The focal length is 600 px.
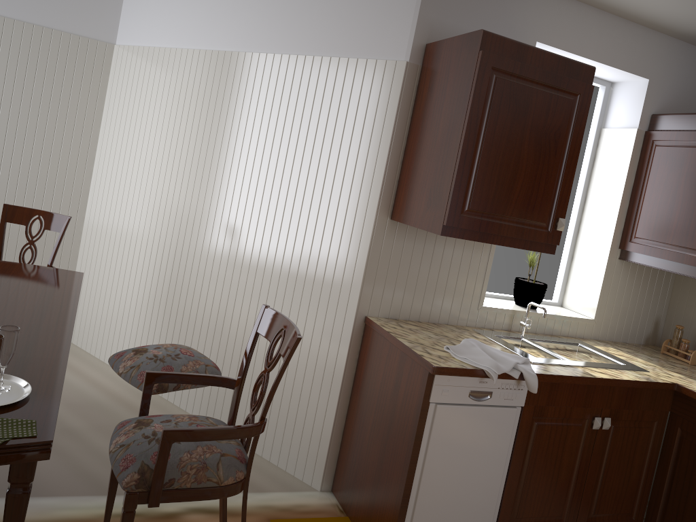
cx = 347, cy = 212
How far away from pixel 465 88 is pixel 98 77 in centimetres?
262

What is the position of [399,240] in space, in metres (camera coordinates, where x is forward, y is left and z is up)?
(2.69, -0.23, -0.13)

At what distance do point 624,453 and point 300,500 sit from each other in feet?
4.60

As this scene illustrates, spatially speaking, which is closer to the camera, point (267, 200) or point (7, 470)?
point (7, 470)

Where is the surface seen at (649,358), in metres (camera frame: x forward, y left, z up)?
(2.98, -1.49, -0.72)

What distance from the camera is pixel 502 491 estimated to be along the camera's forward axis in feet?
7.68

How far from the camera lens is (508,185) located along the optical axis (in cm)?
231

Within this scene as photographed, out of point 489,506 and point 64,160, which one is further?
point 64,160

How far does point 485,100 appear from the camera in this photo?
7.34ft

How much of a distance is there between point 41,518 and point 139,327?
144 centimetres

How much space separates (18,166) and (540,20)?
3.16 m

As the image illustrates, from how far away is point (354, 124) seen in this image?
8.95 ft

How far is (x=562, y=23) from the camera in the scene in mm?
2862

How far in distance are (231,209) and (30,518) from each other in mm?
1584

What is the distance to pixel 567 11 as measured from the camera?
9.39 ft

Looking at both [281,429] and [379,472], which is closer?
[379,472]

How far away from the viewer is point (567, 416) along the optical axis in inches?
94.8

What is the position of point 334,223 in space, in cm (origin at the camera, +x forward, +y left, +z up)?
(275, 6, -5)

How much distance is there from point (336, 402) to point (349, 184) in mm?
975

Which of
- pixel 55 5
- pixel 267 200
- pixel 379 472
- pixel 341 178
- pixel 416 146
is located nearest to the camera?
pixel 379 472

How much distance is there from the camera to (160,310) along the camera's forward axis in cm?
343

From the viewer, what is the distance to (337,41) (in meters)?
2.83

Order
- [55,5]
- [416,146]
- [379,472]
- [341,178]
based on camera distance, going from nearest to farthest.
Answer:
[379,472] → [416,146] → [341,178] → [55,5]
